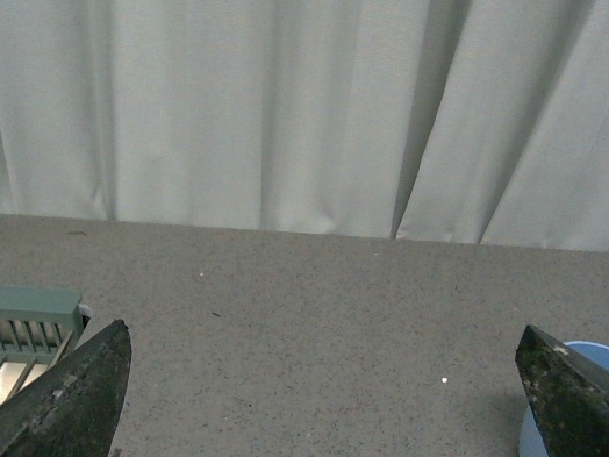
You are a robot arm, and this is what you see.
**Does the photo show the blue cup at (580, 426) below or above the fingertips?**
below

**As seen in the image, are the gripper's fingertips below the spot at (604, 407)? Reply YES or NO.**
NO

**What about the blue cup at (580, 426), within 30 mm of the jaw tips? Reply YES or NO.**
NO

